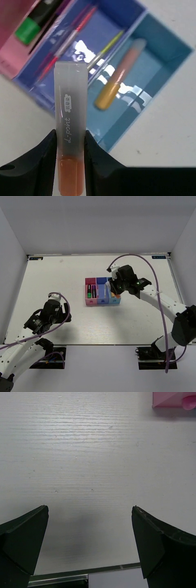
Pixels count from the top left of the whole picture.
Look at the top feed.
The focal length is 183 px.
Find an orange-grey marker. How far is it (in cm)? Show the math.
Location: (69, 125)
Opposite edges: (55, 129), (85, 129)
Apparent size = 85 - 55 = 30 px
True size: about 2.2 cm
Depth = focal length * true size / apparent size = 183 * 2.2 / 30 = 13.4 cm
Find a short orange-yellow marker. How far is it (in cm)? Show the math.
Location: (118, 76)
Opposite edges: (98, 109), (142, 39)
Apparent size = sqrt((142 - 98)^2 + (109 - 39)^2) = 83 px
True size: about 12.1 cm
Depth = focal length * true size / apparent size = 183 * 12.1 / 83 = 26.7 cm
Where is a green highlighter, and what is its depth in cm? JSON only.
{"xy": [30, 29], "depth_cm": 26.6}
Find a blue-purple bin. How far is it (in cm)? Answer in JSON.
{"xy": [115, 14], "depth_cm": 26.6}
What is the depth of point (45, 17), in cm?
26.6
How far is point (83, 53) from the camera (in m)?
0.283
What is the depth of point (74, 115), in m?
0.129
